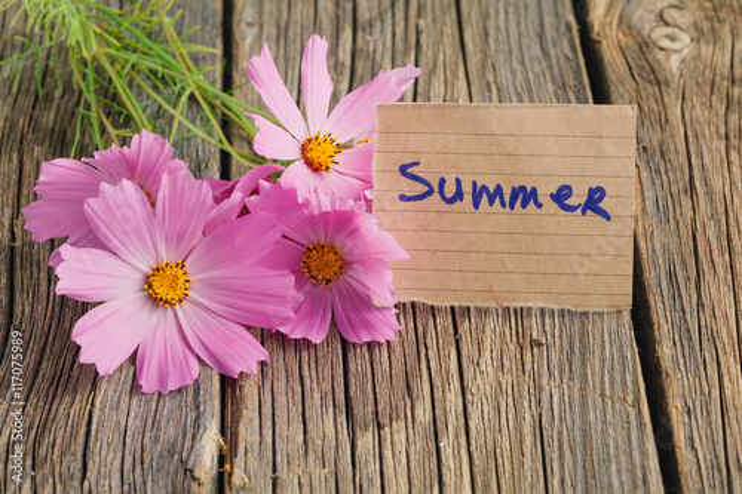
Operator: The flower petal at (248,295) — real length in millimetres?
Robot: 33mm
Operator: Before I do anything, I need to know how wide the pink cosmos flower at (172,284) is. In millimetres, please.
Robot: 72mm
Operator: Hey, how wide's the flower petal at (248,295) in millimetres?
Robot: 18mm
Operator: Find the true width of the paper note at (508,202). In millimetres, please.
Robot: 87mm
